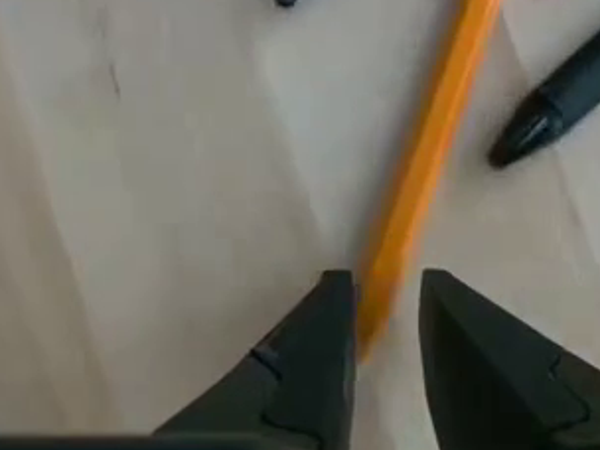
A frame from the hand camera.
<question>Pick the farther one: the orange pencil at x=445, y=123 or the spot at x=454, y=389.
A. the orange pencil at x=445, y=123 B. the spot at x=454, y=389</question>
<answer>A</answer>
